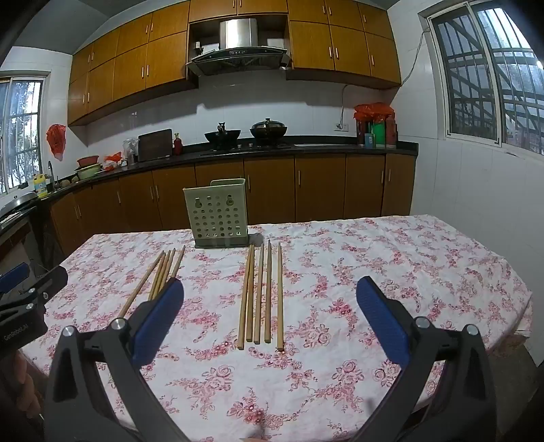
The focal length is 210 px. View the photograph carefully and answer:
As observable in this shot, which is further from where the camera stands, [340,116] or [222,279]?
[340,116]

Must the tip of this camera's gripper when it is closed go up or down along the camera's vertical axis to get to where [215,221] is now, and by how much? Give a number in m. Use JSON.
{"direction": "up", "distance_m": 0.037}

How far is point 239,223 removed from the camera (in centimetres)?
45.8

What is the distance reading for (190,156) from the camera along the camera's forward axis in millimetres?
1640

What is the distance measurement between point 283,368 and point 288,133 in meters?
2.066

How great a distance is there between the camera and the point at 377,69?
1.400m

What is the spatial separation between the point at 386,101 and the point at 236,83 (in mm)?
1645

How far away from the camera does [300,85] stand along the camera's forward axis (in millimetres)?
1787

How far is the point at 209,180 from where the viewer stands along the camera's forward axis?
1543mm

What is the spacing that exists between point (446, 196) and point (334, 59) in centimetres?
150.2

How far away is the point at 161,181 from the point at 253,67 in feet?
4.510

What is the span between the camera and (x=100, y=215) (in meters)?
1.569

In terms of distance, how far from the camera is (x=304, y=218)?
171.4 cm

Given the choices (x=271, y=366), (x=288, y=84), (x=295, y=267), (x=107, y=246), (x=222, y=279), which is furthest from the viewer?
(x=288, y=84)

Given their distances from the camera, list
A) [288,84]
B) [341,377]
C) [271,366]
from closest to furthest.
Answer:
1. [341,377]
2. [271,366]
3. [288,84]

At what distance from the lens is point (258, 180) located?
1569 mm

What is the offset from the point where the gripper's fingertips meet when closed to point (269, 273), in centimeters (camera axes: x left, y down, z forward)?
(0.3, 5.8, 24.3)

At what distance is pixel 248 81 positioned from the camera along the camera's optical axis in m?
1.747

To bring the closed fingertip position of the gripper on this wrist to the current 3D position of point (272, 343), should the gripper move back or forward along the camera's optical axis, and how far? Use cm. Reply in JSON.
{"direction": "forward", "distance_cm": 10.6}

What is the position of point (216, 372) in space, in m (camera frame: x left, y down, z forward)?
(0.064, 0.177, 0.193)

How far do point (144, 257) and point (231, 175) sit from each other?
119.4 cm

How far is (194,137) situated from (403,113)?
7.047ft

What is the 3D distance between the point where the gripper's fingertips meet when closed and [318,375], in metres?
0.159

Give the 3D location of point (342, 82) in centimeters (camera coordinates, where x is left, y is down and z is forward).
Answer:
(-74.7, -145.2, 173.1)

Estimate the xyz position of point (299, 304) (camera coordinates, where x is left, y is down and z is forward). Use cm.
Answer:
(-4.4, 12.6, 30.1)

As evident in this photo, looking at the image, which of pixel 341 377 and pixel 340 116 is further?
pixel 340 116
